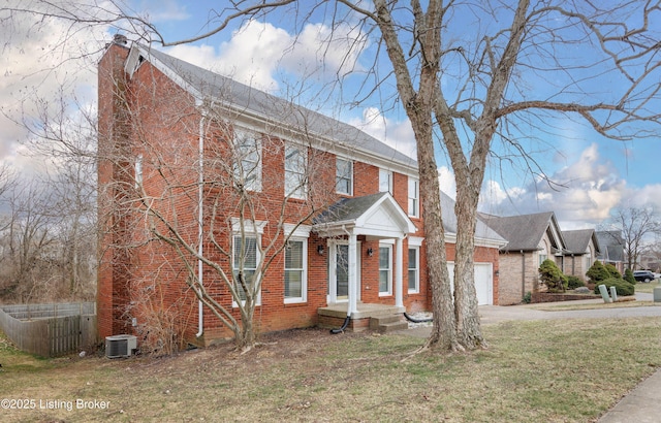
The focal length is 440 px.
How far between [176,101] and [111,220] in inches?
158

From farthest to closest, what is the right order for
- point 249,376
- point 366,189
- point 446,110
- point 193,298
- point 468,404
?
point 366,189 → point 193,298 → point 446,110 → point 249,376 → point 468,404

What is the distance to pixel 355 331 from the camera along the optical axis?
12391 mm

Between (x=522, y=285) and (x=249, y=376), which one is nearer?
(x=249, y=376)

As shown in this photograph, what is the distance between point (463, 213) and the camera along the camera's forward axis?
28.3 ft

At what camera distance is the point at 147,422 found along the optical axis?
5594 millimetres

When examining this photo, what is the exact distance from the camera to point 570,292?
2844cm

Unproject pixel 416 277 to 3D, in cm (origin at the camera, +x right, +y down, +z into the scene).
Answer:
(350, 266, 1775)

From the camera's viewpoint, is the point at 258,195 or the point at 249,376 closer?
the point at 249,376

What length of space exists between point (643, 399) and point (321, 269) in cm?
946

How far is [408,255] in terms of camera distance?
17.4 metres

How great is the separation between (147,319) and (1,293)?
62.3 feet

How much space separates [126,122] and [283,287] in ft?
19.7

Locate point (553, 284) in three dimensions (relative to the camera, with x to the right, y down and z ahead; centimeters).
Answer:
(1432, 469, 2811)

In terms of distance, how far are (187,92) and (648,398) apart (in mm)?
10226

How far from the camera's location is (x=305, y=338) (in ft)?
37.4

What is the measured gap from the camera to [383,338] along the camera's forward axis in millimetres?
11031

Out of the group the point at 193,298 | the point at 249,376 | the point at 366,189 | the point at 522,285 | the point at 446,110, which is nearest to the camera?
the point at 249,376

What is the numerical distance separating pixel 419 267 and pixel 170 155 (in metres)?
11.3

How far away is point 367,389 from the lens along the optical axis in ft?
20.6

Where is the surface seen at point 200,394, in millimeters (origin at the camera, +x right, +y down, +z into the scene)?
(-2009, 2841, 6770)

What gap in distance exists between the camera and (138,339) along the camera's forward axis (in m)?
12.7

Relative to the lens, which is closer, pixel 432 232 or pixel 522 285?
pixel 432 232
